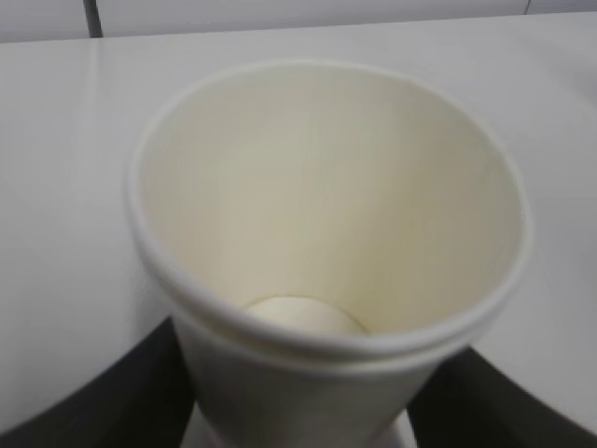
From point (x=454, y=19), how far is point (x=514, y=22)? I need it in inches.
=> It's about 2.0 in.
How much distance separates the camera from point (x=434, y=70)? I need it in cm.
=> Estimated at 31.8 cm.
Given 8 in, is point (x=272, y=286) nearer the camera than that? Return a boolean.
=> True
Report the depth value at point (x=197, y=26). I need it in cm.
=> It's 34.3 cm away.
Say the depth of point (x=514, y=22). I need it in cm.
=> I'd estimate 41.3 cm.
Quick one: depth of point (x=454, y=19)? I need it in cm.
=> It's 42.9 cm away.
